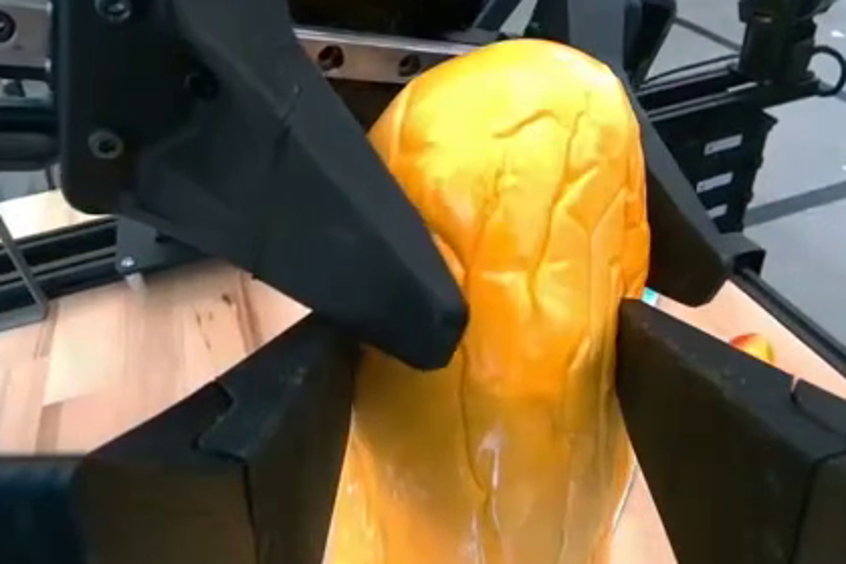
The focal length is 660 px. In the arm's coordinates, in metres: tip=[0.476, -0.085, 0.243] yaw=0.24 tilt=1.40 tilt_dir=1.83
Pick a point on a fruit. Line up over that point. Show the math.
Fruit: pixel (487, 474)
Spot straight below the gripper: (487, 334)
Offset right in the image ≈ -0.002 m
Offset up in the image ≈ -0.021 m
Image right, in the arm's axes = (cos(yaw), sin(yaw)) = (cos(0.24), sin(0.24)) = (0.971, 0.238)
Image up, in the arm's axes = (-sin(yaw), cos(yaw)) = (-0.238, 0.971)
Move = offset right · image right + offset up · image up = -0.002 · (0.971, 0.238) + (-0.021) · (-0.238, 0.971) = (0.003, -0.021) m
New position = tip + move = (0.476, -0.085) + (0.003, -0.021) = (0.479, -0.106) m
Distance to move = √(0.003² + (-0.021)²) = 0.021 m
Already lined up (within 0.02 m)? 0.021 ≥ 0.02, so no
